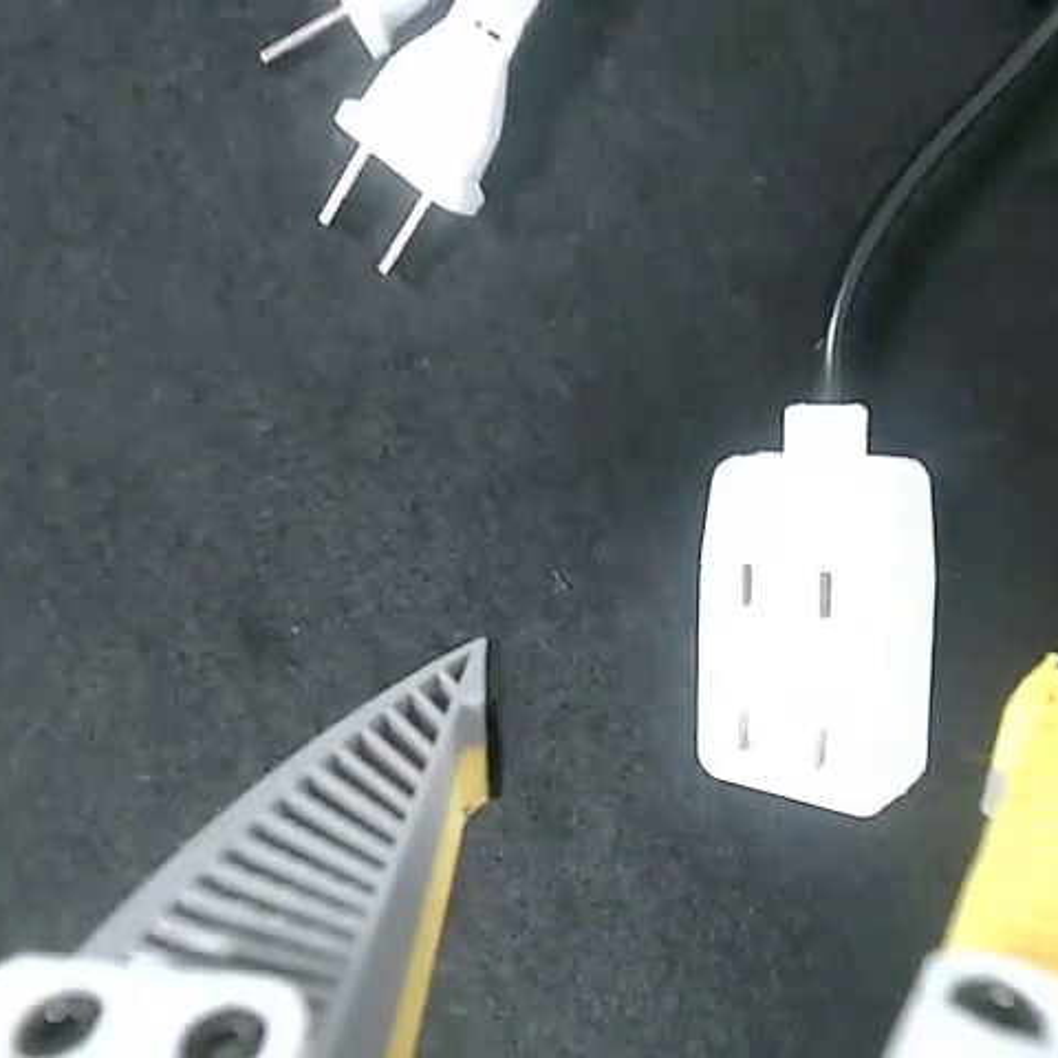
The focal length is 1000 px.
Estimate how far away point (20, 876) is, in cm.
18.4
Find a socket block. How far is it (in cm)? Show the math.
Pixel: (816, 640)
Edges: (809, 804), (824, 405)
Span in the image = √((824 − 809)² + (804 − 405)²) = 399 px
Physical span ≈ 5.8 cm
Distance = focal length × physical span ÷ span in the image = 1000 × 5.8 ÷ 399 = 14.5 cm
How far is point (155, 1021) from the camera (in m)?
0.068
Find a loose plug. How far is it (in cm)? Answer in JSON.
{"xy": [430, 122], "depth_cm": 15.0}
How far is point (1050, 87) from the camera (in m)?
0.151
